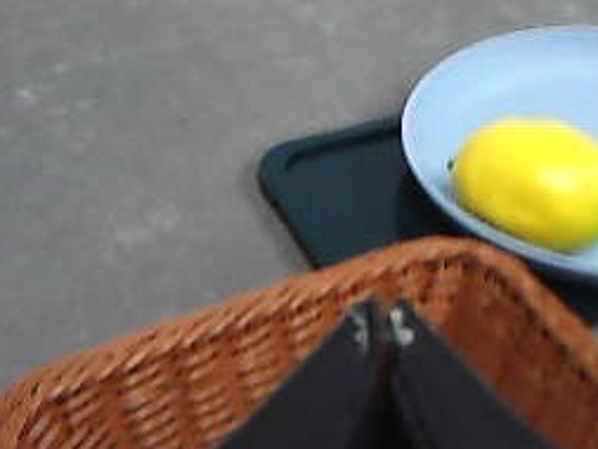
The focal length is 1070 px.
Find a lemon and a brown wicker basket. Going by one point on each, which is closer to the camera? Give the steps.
Lemon: pixel (540, 178), depth ≈ 45.5 cm
Brown wicker basket: pixel (105, 424), depth ≈ 34.8 cm
Compare the depths: 34.8 < 45.5
Closer to the camera: brown wicker basket
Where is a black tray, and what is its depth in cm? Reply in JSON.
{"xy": [346, 194], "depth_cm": 52.1}
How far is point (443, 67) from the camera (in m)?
0.584
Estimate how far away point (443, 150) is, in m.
0.545
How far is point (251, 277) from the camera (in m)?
0.475
